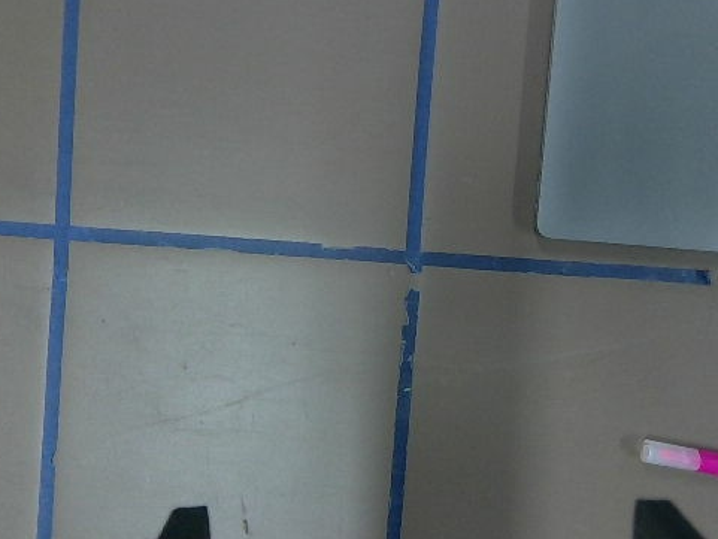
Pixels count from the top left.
Camera distance of pixel 296,369? Use centimetres. No need to be exact. Leave out the unit.

47

How much distance separates the camera from pixel 261,417? Use centimetres. No need to be exact. Leave out the unit.

48

is pixel 499,494 further away than 100 centimetres from cam
(yes/no)

No.

distance from camera to pixel 421,399? Use centimetres. No need to be exact. Leave out the unit.

48

Let me know the depth of pixel 256,96. Use centimetres. No need to be exact. Leave out the unit.

46

Estimate the real-world distance between pixel 261,417 and pixel 697,491. Use centimetres. No need to be exact. Leave out the unit.

31

26 centimetres — is pixel 615,208 closer than that to the camera? (yes/no)

No.

